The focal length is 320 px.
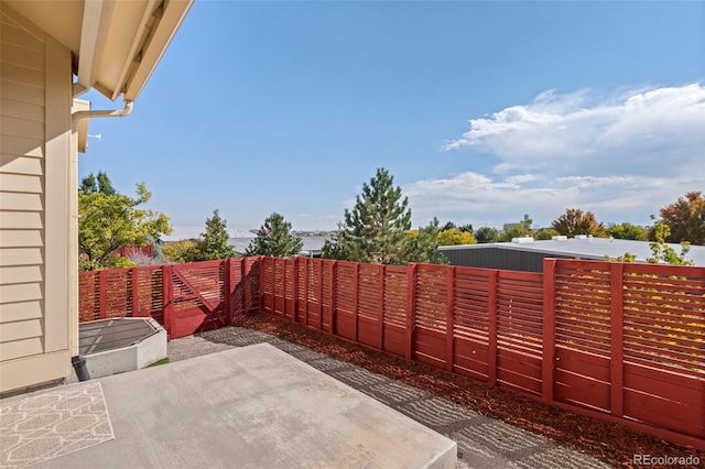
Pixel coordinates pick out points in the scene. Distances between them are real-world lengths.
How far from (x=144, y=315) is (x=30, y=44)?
17.3 feet

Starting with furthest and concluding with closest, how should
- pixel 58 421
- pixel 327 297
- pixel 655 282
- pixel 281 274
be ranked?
pixel 281 274, pixel 327 297, pixel 655 282, pixel 58 421

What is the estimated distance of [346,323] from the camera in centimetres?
609

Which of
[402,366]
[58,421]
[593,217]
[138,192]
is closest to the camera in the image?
[58,421]

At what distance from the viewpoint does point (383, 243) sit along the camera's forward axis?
1069 centimetres

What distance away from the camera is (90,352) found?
4367 millimetres

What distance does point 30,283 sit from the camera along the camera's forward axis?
248 cm

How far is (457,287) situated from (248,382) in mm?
2948

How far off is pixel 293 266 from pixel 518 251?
38.4 feet

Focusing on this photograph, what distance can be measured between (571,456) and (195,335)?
677 cm

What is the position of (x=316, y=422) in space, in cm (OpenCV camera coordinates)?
(-22, 116, 200)

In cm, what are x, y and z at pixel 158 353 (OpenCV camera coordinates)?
(-316, 194, 527)

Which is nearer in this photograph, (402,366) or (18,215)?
(18,215)

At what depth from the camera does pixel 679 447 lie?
2.71m

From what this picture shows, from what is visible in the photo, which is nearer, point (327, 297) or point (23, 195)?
point (23, 195)

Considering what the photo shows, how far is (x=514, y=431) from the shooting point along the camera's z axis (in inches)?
122

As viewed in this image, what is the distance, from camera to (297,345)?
6.00 m

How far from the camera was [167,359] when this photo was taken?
5.49m

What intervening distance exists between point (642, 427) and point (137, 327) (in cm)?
699

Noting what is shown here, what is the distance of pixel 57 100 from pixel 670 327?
5593 millimetres

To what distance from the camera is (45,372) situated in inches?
100

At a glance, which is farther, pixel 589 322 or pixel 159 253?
pixel 159 253

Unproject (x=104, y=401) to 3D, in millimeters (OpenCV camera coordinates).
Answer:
(-1740, 1169, 2268)
